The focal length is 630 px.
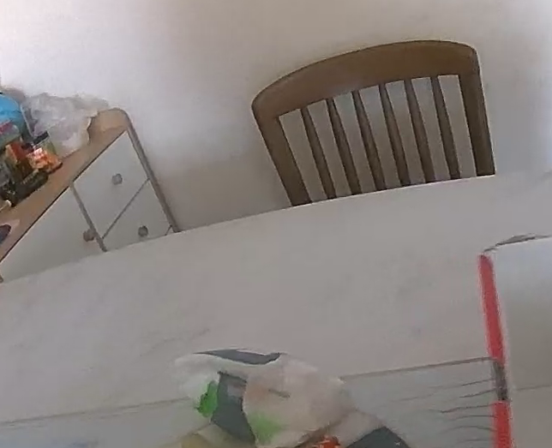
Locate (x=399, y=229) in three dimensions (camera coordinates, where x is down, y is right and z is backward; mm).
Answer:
(4, 120, -622)

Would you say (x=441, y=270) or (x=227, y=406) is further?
(x=441, y=270)

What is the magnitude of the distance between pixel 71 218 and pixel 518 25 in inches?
37.46

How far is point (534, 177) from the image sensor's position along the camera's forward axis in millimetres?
628

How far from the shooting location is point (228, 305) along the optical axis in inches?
23.96

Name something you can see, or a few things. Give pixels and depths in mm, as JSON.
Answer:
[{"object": "green-and-white packet", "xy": [256, 395], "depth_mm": 402}, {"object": "wooden chair", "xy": [375, 121], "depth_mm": 1313}]

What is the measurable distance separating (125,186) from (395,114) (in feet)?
1.95

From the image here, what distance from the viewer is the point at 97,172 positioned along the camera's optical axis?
1299mm

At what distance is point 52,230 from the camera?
1116 millimetres

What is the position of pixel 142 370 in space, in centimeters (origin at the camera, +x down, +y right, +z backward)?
(12.9, -12.3, -56.3)

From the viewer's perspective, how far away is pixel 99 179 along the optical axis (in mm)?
1299

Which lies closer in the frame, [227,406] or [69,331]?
[227,406]

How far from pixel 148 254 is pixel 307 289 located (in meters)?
0.27

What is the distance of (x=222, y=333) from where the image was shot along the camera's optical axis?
1.868 ft

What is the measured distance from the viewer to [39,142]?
4.245ft

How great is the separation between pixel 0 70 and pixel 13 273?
711mm

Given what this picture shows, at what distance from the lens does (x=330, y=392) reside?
410 millimetres

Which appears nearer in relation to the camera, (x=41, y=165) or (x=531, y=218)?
(x=531, y=218)
